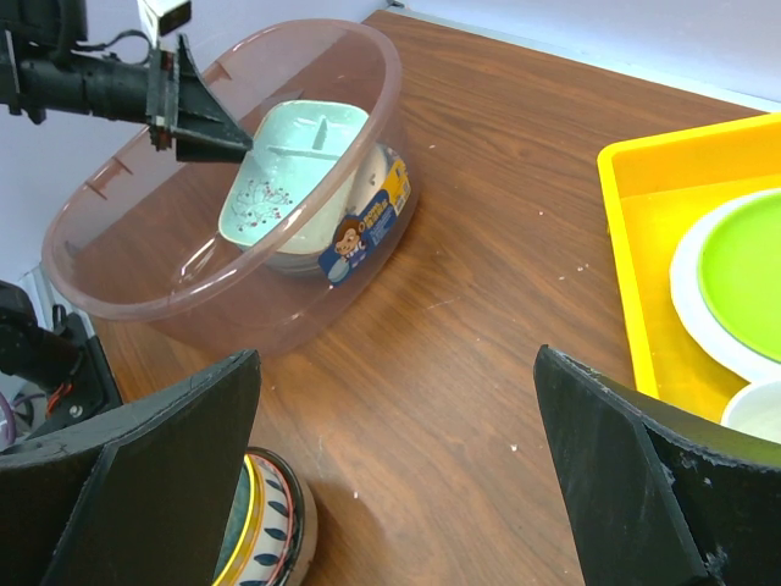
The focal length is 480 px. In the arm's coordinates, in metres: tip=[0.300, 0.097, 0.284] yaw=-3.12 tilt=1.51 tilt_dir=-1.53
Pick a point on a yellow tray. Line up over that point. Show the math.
Yellow tray: at (665, 180)
Going straight down, the gripper lands at: (521, 526)
Gap right in the image ≈ 0.181 m
Gap up in the image ≈ 0.280 m
Image right, in the arm's axes = (cos(yaw), sin(yaw)) = (cos(-3.12), sin(-3.12)) = (-1.000, -0.022)
Image up, in the arm's axes = (-sin(yaw), cos(yaw)) = (0.022, -1.000)
Move = gap right × image right + gap up × image up = 0.181 × (-1.000, -0.022) + 0.280 × (0.022, -1.000) = (-0.175, -0.284) m
Goal = tip + move = (0.300, 0.097) + (-0.175, -0.284) = (0.125, -0.187) m
Distance to move = √((-0.175)² + (-0.284)²) = 0.334 m
Lined up to begin with (within 0.02 m)? 0.334 ≥ 0.02, so no
